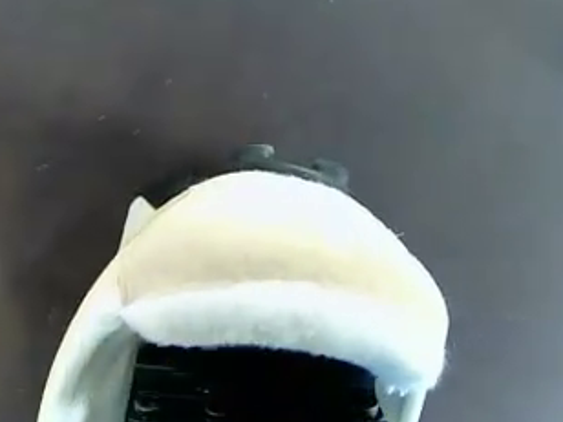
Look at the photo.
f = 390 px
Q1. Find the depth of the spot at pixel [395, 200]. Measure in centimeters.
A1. 17.1 cm

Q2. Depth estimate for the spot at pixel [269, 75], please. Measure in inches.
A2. 6.4 in

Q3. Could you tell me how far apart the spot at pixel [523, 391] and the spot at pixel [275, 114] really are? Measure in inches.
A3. 8.5 in

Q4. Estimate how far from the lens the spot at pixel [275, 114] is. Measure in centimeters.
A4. 16.3 cm

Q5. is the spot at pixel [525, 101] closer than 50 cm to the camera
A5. yes

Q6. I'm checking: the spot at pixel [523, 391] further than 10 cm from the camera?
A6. yes

